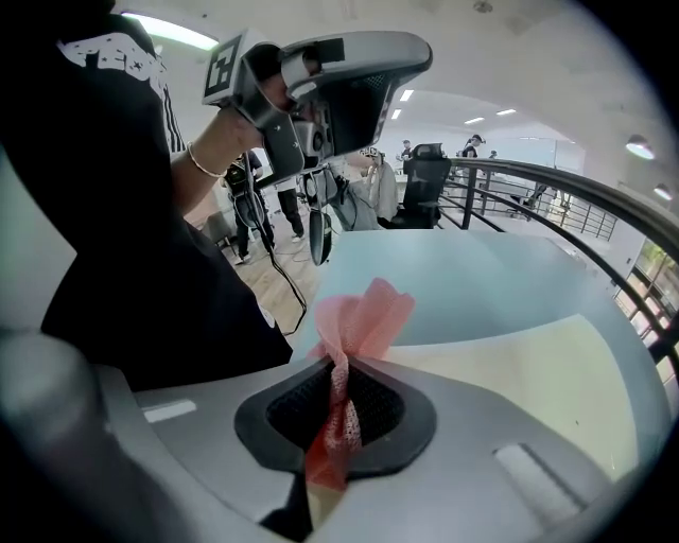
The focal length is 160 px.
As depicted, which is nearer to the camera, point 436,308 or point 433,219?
point 436,308

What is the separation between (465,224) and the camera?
113.7 centimetres

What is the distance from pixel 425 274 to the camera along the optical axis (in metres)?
0.28

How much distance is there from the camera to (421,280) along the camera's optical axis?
0.27 metres

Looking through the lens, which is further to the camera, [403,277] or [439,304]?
[403,277]

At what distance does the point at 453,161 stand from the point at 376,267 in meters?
1.57

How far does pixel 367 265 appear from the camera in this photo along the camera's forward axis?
0.33 meters

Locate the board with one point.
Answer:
[532,371]

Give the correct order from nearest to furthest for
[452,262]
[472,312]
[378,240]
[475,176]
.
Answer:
[472,312] → [452,262] → [378,240] → [475,176]

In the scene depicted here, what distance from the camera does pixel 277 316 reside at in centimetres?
135.6

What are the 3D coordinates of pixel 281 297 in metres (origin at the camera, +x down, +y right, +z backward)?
(0.219, -0.570, -1.548)

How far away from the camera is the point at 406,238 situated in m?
0.41

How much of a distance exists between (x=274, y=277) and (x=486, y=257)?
1.91 meters

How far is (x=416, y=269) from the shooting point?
293mm

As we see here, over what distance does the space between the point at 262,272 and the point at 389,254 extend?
77.54 inches

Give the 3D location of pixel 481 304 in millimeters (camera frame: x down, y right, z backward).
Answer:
(46, 224, -201)

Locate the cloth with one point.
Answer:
[362, 319]

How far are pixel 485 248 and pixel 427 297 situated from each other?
0.873 ft

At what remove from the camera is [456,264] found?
288mm
